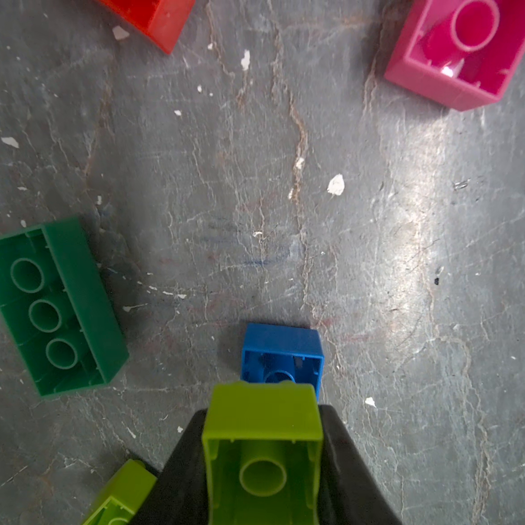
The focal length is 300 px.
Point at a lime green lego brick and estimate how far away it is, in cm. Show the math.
Location: (263, 437)
Opposite edges: (205, 456), (320, 456)
Span in pixels = 320 - 205 = 115 px
Physical span ~ 3.0 cm
Distance = focal length * physical span / span in pixels = 300 * 3.0 / 115 = 7.8 cm
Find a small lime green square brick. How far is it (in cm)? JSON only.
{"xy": [119, 501], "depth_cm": 14.2}
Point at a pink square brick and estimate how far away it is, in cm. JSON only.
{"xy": [464, 40], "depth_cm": 9.2}
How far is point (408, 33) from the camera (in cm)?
9.2
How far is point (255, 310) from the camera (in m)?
0.136
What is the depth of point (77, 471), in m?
0.165
